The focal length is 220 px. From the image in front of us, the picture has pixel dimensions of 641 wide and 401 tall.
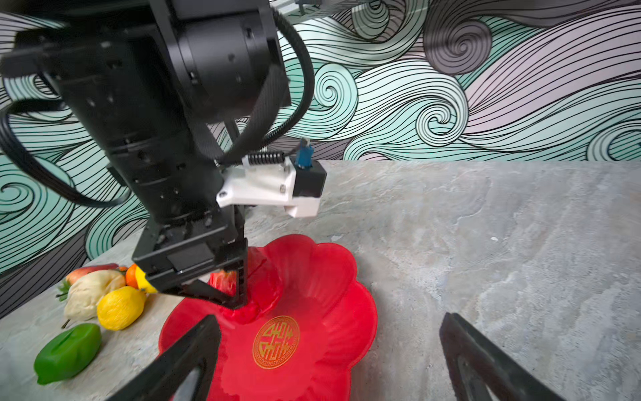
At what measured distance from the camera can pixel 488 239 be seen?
1.112 feet

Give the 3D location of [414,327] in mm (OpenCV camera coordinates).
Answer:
(98, 141, 261)

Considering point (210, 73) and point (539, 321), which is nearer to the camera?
point (210, 73)

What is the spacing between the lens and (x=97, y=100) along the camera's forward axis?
0.117 meters

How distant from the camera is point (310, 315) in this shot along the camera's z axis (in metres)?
0.297

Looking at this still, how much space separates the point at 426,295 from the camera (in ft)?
0.949

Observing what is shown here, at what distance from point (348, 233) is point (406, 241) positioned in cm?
10.3

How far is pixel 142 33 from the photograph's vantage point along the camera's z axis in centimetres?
11.6

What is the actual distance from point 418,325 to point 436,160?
416mm

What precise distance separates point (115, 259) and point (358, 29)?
29.73 inches

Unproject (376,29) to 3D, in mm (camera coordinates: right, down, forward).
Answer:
(107, -359, 517)

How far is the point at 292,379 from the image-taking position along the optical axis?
0.241 m

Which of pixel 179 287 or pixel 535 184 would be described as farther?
pixel 535 184

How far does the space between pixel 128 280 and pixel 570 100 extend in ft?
2.857

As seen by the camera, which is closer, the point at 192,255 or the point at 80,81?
the point at 80,81

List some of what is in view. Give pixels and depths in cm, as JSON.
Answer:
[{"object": "red apple", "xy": [224, 279], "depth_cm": 21.5}]

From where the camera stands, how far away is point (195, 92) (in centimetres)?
12.7

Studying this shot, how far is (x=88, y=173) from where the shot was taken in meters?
0.565
